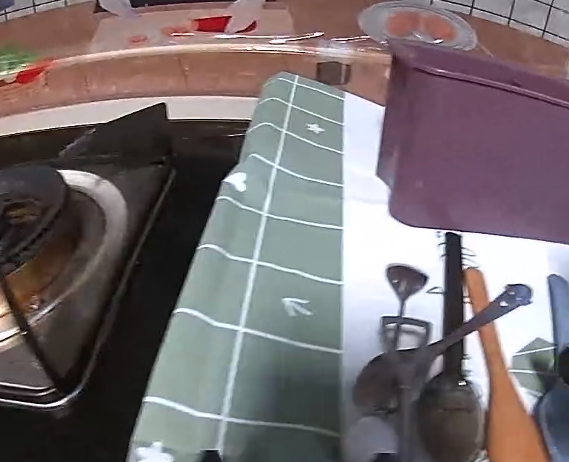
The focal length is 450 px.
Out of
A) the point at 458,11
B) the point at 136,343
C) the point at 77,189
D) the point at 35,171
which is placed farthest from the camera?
the point at 458,11

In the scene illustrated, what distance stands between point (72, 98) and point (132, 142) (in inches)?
9.05

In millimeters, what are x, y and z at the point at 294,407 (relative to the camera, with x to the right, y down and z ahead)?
(4, 74, 177)

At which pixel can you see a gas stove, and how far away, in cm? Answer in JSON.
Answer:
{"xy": [2, 284], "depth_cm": 16.9}

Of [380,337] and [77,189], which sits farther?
[77,189]

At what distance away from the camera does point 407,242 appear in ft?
0.91

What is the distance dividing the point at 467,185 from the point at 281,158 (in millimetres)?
130

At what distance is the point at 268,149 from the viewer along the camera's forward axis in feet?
1.06

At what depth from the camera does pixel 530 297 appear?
24.4 centimetres

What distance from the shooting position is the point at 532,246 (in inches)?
11.22

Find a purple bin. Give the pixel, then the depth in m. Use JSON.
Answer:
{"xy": [502, 161], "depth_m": 0.254}

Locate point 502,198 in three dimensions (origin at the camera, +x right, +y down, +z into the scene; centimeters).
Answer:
(14.2, -2.8, 27.0)

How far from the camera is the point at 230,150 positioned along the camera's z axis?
346 mm

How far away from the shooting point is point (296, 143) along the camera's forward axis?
345 mm

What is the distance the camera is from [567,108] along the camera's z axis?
8.91 inches

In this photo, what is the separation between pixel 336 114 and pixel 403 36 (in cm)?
11.6

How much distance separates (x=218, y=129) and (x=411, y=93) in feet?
0.61

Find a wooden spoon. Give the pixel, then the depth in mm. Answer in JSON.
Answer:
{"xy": [510, 427], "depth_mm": 166}

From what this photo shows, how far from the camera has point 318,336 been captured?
0.21m

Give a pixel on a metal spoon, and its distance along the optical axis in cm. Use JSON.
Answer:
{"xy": [451, 410], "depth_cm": 18.0}

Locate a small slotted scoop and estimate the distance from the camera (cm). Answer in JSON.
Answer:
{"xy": [404, 290], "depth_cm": 24.3}

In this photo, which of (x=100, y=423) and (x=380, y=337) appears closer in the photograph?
(x=100, y=423)
